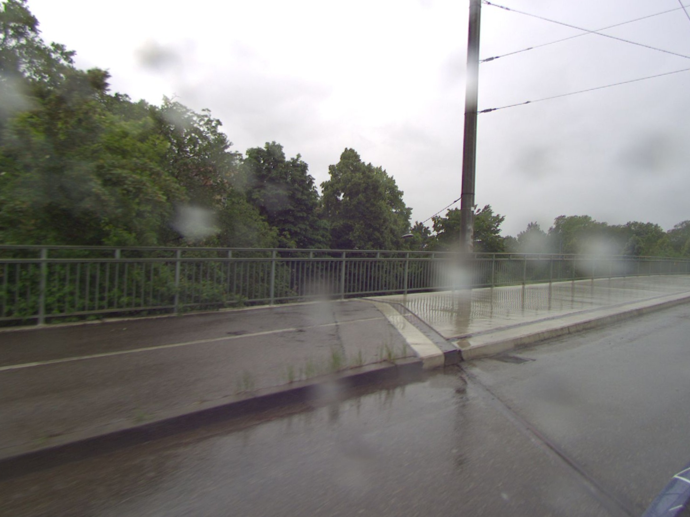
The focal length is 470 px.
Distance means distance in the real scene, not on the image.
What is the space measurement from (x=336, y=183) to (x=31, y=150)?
38615 mm

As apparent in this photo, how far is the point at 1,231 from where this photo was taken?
6.94 meters

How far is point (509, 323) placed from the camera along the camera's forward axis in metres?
8.82

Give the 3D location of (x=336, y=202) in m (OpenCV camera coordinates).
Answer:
(-0.83, -5.27, 45.25)

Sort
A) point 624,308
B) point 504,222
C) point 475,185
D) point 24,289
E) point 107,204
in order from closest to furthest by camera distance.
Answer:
point 24,289 → point 107,204 → point 624,308 → point 475,185 → point 504,222

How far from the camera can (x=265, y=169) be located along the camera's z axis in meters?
36.1

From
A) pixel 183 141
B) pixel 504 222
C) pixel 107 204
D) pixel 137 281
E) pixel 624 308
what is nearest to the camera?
pixel 137 281

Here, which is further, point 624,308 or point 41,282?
point 624,308

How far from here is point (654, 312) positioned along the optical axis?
1281 centimetres

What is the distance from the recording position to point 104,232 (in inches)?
336

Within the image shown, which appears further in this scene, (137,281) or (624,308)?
(624,308)

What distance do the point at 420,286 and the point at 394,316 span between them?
15.8ft

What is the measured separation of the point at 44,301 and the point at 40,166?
7.09 feet

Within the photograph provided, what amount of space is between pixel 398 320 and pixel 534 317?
2.99m

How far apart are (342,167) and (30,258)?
39994 mm

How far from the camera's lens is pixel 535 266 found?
738 inches

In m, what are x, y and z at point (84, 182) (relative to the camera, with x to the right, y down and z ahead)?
(-4.41, -1.24, 7.61)

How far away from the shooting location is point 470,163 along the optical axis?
15.9 m

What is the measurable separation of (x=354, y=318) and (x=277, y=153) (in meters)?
30.6

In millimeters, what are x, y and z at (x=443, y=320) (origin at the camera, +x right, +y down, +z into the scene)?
(1811, 1101, 8748)

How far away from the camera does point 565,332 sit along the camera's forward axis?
356 inches

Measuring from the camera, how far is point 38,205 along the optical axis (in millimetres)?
7511
